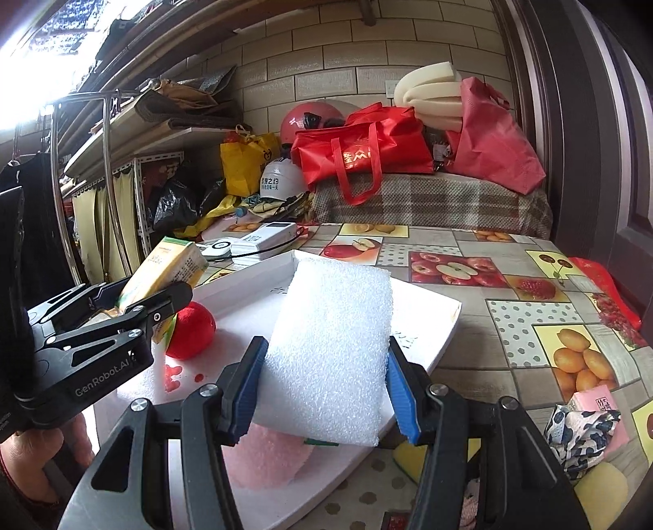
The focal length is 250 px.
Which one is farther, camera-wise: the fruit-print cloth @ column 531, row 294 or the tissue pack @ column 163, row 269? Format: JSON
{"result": "fruit-print cloth"}

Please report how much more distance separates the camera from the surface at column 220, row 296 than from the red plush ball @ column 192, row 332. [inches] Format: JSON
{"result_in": 3.5}

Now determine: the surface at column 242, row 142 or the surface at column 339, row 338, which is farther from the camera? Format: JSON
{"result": "surface at column 242, row 142"}

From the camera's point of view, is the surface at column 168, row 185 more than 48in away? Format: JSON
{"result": false}

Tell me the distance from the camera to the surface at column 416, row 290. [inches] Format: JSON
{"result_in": 9.6}

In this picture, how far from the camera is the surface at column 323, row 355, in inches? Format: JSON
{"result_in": 4.2}

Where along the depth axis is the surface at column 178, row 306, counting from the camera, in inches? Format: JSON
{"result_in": 5.7}

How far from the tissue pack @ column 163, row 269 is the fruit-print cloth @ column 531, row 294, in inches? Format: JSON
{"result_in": 16.7}

